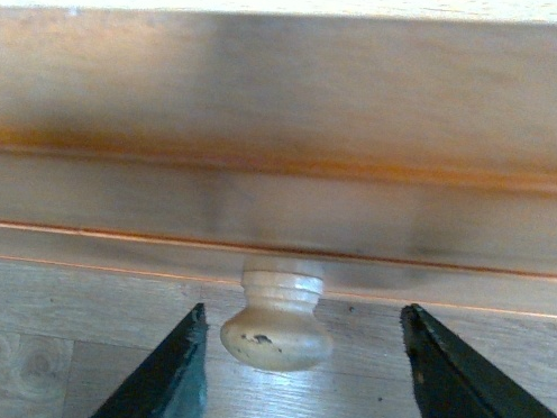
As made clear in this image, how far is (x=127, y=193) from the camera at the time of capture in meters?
0.077

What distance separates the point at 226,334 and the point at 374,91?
0.057m

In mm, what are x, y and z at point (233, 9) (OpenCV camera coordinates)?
(-16, -71, 159)

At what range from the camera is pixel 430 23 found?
0.065 metres

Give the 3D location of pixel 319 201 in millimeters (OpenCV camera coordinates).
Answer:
(7, -1, 72)

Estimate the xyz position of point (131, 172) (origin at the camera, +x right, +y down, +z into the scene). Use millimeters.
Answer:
(-23, -6, 71)

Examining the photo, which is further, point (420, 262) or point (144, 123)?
point (420, 262)

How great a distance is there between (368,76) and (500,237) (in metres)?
0.036

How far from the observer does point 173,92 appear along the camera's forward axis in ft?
0.221

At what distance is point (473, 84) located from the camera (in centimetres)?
6.5

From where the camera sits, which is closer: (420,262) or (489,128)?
(489,128)

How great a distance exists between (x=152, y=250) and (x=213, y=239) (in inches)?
0.77

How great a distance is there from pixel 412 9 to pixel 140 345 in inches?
14.64

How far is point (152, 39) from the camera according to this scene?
68 millimetres

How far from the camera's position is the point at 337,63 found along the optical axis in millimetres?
66

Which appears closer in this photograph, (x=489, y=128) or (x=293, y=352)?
(x=489, y=128)

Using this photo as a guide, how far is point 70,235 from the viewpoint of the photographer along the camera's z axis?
9.6cm

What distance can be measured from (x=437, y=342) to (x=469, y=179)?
3.9cm

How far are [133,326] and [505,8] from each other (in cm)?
38.9

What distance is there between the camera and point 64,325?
0.427 m

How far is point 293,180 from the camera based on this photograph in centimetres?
6.7
